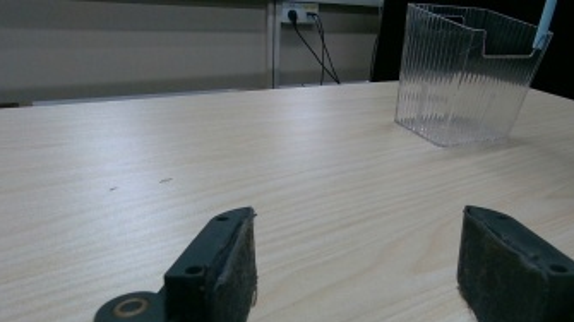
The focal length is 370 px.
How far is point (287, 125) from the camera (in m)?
0.37
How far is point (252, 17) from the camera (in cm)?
147.3
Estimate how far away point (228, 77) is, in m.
1.54
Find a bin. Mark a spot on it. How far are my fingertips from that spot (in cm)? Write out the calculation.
Where the fingertips would meet: at (360, 230), depth ~ 11.4 cm
Bin: at (466, 72), depth ~ 31.5 cm
Forward = object depth - fingertip depth = 31.5 - 11.4 = 20.1 cm
Right of the fingertips ~ 10.8 cm
Down from the fingertips ~ -12.1 cm
Distance = sqrt(forward**2 + right**2 + down**2) = sqrt(20.1**2 + 10.8**2 + (-12.1)**2) = 25.8 cm
